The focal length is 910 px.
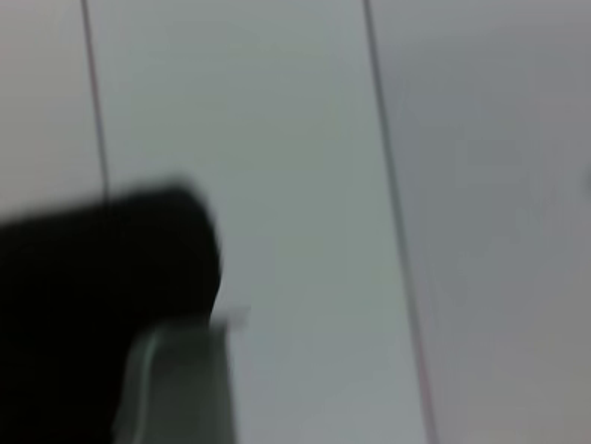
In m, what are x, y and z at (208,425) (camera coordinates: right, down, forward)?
(-0.025, 0.059, 0.266)

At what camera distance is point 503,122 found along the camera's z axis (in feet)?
2.734

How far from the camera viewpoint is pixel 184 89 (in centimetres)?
67.8

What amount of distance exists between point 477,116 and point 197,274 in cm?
63.2

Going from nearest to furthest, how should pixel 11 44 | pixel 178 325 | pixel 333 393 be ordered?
pixel 178 325
pixel 11 44
pixel 333 393

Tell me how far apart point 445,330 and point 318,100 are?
24.3cm

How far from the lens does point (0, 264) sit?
23.7cm

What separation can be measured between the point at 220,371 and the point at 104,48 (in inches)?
15.51

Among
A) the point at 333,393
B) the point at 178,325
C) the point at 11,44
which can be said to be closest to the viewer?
the point at 178,325

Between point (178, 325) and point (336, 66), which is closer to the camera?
point (178, 325)

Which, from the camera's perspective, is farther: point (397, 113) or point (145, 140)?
point (397, 113)

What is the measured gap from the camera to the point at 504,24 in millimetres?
833

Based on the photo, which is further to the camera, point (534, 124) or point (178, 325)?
point (534, 124)

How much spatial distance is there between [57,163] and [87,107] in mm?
49

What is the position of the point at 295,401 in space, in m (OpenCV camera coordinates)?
(0.000, 0.142, 0.728)

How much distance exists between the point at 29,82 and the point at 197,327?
1.138 ft

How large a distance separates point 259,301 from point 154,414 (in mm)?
465

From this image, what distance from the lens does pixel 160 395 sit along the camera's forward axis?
9.73 inches

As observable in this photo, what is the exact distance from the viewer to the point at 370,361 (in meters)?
0.814

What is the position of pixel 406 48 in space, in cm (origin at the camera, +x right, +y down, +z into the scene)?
(10.4, -16.3, 87.7)

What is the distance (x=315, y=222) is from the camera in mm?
783

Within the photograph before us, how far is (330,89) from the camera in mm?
835

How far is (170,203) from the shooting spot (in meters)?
0.246
